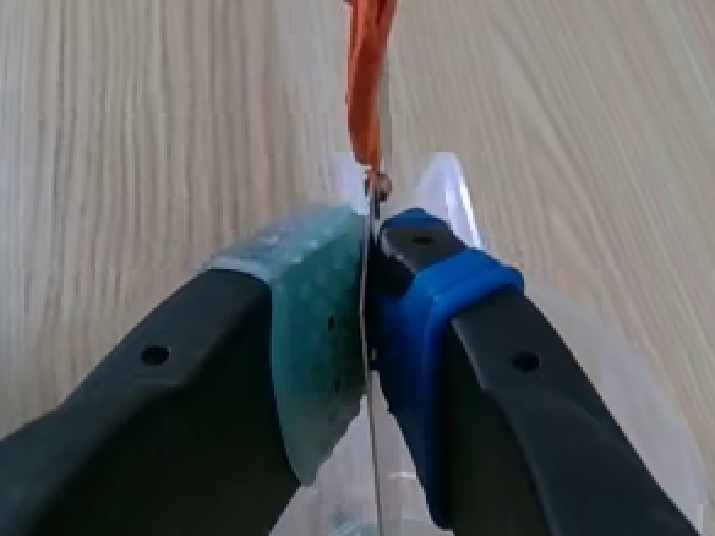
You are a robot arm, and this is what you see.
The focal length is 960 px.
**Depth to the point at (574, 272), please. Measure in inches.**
Around 11.6 inches.

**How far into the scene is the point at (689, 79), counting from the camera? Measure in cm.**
Approximately 34.2 centimetres.

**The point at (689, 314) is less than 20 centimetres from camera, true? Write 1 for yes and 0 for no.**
0

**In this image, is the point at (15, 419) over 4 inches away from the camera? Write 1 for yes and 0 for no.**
1

